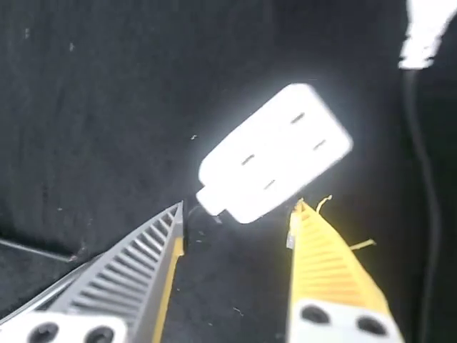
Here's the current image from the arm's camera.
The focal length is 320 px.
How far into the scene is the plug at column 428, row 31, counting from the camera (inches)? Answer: approx. 4.8in
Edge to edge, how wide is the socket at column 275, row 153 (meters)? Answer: approx. 0.037m
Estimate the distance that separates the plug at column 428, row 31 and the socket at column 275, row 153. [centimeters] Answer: approx. 7.3cm
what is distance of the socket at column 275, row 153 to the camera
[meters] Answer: approx. 0.135m
